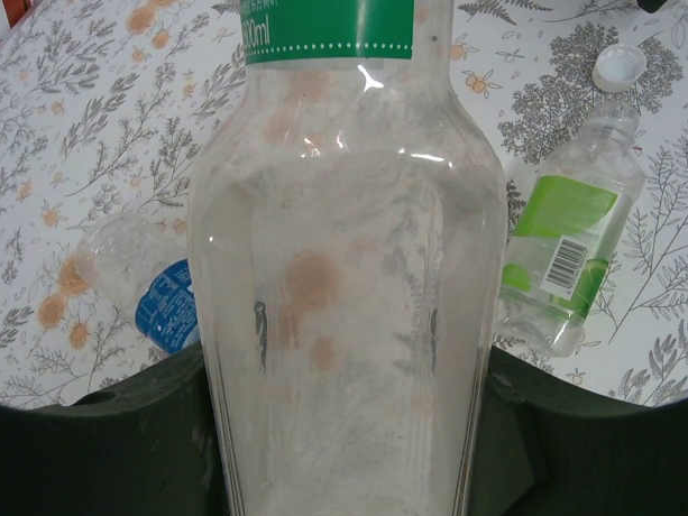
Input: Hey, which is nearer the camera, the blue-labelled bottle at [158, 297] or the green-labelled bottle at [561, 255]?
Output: The green-labelled bottle is nearer.
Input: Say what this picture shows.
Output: A large clear bottle is close to the camera between black gripper fingers, with other empty plastic bottles and a white cap lying on a patterned cloth behind it.
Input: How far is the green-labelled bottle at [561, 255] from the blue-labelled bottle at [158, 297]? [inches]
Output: Close to 10.0 inches.
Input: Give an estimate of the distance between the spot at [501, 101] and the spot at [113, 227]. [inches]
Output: 13.4 inches
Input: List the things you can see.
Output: Three clear plastic bottles, a white bottle cap, a patterned cloth and black gripper fingers are in view.
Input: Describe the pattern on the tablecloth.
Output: Grey leafy sprigs and orange flowers
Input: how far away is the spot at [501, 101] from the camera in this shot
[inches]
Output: It's roughly 13.1 inches from the lens.
